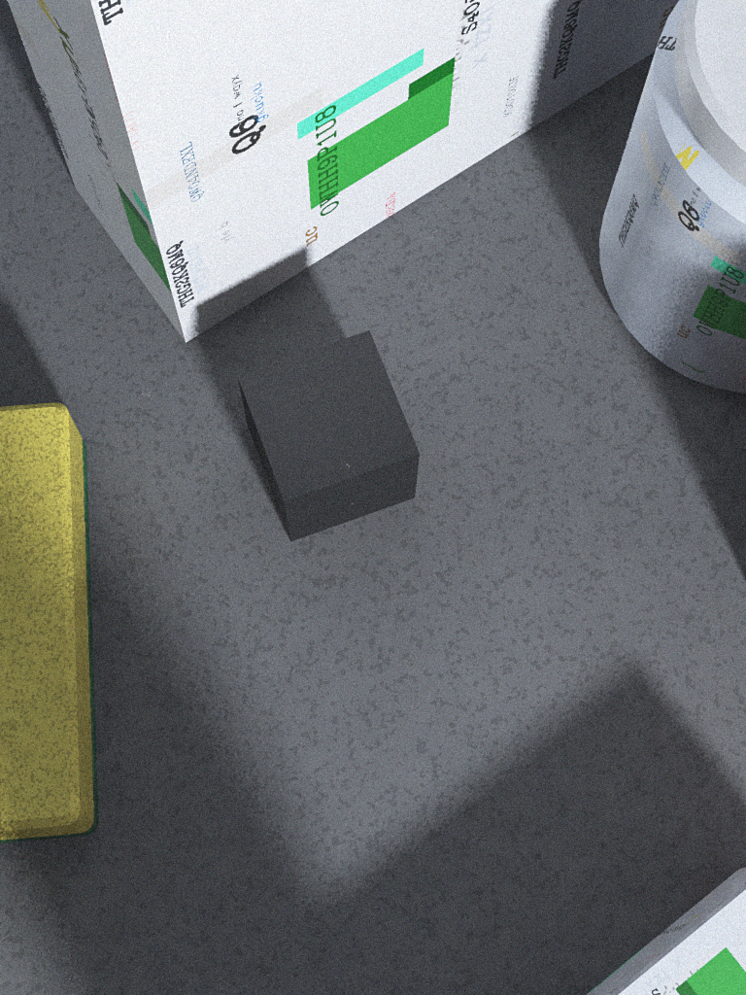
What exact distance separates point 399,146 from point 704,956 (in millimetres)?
218

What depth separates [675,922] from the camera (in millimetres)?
372

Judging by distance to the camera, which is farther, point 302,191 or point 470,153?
point 470,153

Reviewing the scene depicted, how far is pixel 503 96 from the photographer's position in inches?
16.32

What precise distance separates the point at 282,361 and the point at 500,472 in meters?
0.071

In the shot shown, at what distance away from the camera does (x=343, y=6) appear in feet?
1.075

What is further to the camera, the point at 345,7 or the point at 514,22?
the point at 514,22

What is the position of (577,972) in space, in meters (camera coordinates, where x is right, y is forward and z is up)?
(0.051, 0.372, -0.118)

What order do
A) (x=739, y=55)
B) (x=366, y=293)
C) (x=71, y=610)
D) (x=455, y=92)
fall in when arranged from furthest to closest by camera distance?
(x=366, y=293), (x=455, y=92), (x=71, y=610), (x=739, y=55)

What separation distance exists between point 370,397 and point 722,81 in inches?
4.51

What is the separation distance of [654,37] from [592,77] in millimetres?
23

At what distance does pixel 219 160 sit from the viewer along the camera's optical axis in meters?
0.350

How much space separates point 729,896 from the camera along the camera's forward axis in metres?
0.343

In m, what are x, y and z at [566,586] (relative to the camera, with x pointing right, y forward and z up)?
(0.052, 0.402, -0.024)

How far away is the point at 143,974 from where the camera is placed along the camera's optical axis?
0.371m

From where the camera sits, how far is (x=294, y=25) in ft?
1.058

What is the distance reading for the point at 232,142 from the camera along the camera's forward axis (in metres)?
0.347
